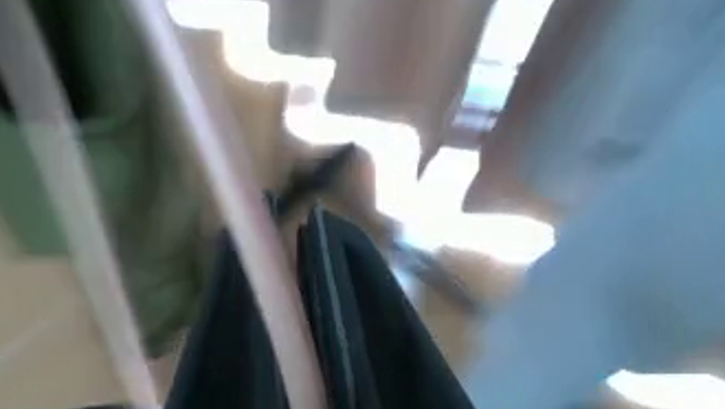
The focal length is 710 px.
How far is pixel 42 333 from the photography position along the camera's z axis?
3.303 feet

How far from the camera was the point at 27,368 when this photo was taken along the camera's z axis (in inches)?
38.65

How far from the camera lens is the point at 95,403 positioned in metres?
0.969

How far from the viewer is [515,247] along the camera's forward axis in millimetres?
1157

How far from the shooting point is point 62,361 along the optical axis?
99.1 centimetres

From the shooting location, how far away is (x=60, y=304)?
3.373 feet

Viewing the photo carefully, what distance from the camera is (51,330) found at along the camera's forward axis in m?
1.009

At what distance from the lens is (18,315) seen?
101.3cm
